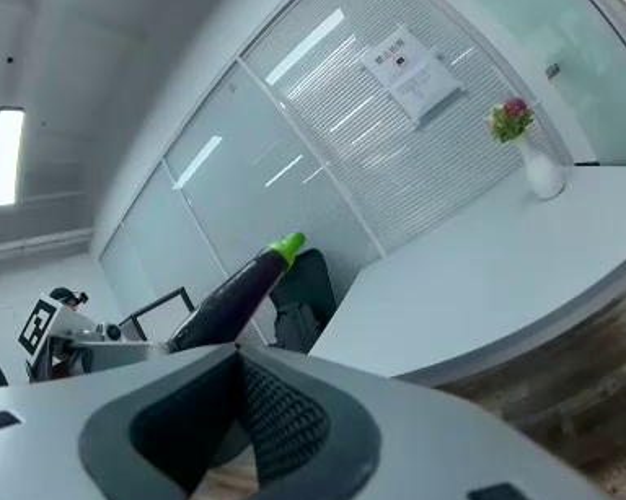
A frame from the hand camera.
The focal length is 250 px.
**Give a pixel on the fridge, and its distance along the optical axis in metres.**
not in view

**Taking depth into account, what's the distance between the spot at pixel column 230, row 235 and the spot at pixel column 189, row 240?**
~0.49 metres

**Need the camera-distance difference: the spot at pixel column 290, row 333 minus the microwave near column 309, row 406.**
can't see any microwave

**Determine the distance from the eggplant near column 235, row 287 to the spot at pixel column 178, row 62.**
~2.45 metres

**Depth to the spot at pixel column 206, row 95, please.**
~1.57 metres

